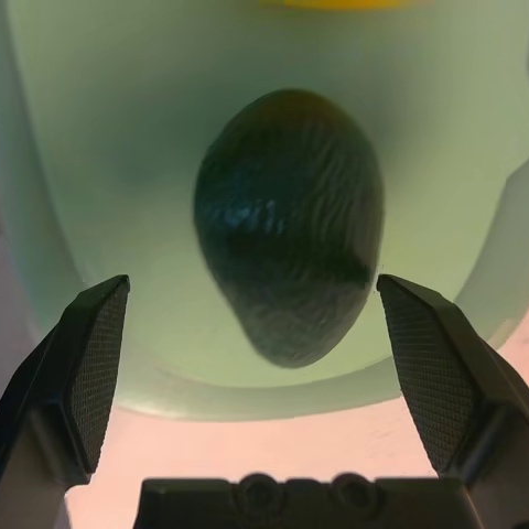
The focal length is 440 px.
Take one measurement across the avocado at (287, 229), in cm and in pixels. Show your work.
Physical span: about 6.0 cm
Endpoints: (210, 274), (381, 175)
Span in pixels = sqrt((381 - 210)^2 + (274 - 175)^2) = 198 px
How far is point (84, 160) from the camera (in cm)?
15.5
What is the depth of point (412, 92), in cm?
14.9
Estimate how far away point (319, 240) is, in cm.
11.9
